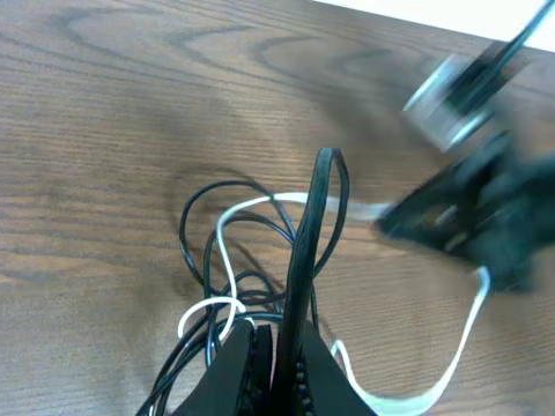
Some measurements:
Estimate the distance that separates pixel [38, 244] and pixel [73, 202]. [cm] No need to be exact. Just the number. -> 4
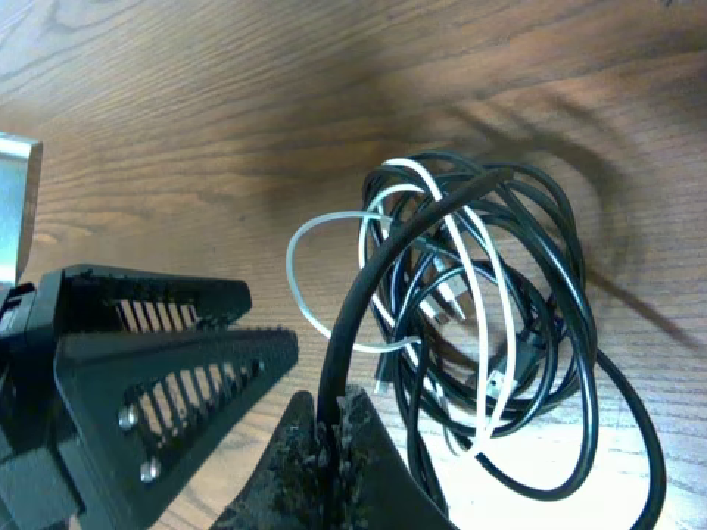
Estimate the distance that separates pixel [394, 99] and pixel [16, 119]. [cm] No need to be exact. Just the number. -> 53
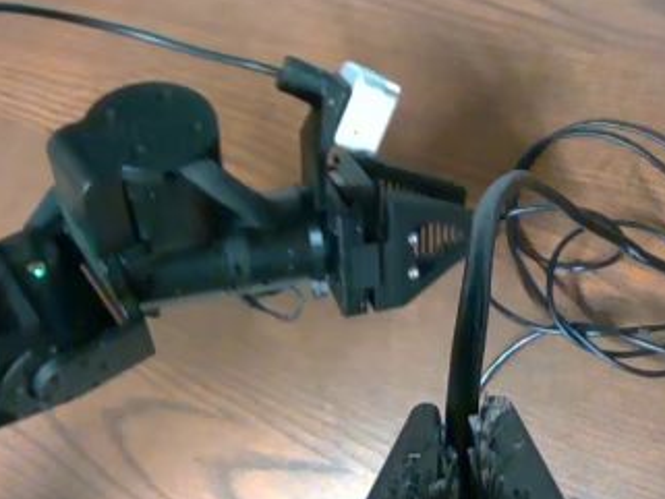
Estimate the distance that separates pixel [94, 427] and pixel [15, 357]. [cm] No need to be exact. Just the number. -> 31
